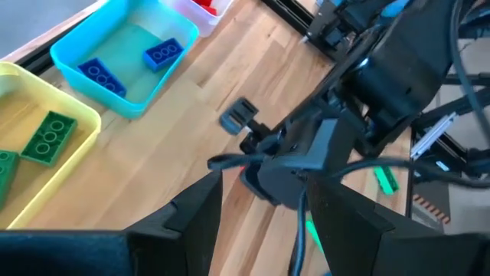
Which direction, left or right as seen in the image, should the blue brick near (161, 56) be nudged to get it closer to the green block near (47, 145)?
left

Where should a robot be, left or right of the green block near (47, 145), to pull it away from the side edge of the picture it's nearest?
right

In a NumPy image array indexed as img[row, col] with row 0 at the top, is the row index of the green block near (47, 145) larger than that of the blue brick near (161, 56)?
yes

If objects were handed over in order from the top of the image to the bottom, which of the green block near (47, 145) or the blue brick near (161, 56) would be handed over first?
the blue brick

